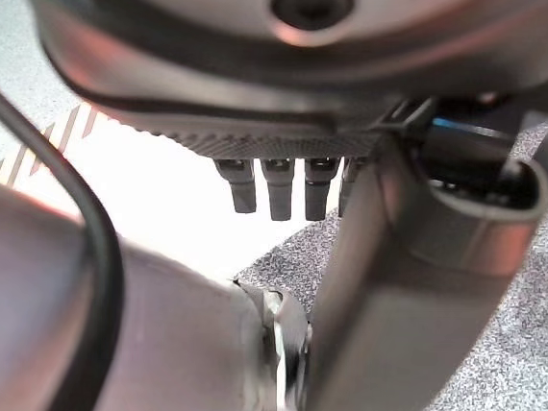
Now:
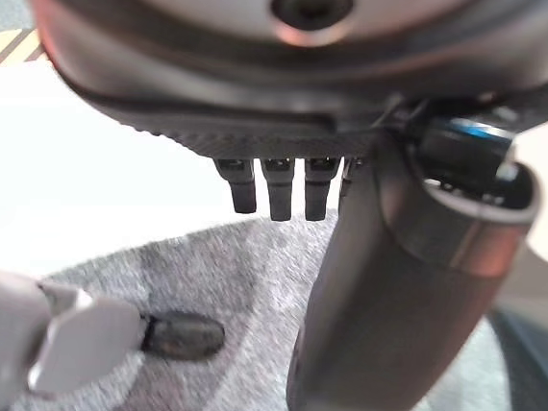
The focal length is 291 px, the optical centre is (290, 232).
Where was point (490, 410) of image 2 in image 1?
out of view
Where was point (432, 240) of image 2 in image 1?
on the gripper
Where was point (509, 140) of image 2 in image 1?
on the gripper
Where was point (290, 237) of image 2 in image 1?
hidden
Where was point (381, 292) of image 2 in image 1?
on the gripper
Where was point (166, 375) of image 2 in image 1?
hidden
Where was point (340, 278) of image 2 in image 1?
on the gripper
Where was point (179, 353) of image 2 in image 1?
hidden
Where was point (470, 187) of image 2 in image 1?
on the gripper
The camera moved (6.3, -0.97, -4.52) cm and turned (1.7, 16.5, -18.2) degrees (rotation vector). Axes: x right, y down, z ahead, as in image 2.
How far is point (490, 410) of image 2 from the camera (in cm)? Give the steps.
In image 1: out of view, so can't triangulate
Depth: about 54.5 cm
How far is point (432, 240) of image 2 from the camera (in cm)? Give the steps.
In image 1: it moves with the camera, so can't triangulate
Depth: about 5.8 cm
